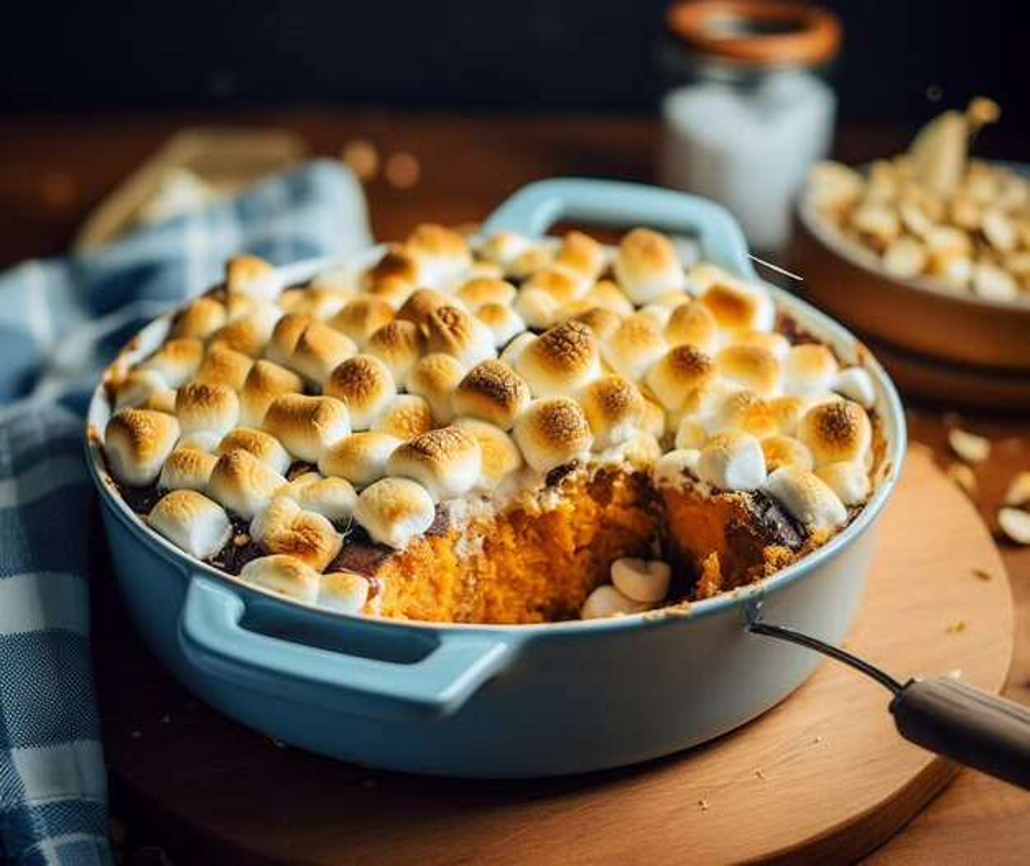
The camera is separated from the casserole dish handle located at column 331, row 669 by 549 millimeters.
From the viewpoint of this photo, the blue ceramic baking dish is 561 millimeters away.
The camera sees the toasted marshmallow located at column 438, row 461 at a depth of 616 millimeters.
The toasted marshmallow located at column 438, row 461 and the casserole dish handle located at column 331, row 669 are 91 millimeters apart.
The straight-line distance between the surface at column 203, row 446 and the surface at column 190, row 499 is 40 millimeters.
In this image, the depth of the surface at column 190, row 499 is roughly 610 millimeters.
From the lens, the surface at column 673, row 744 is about 604 millimeters away.
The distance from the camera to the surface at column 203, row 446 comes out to 646 millimeters.
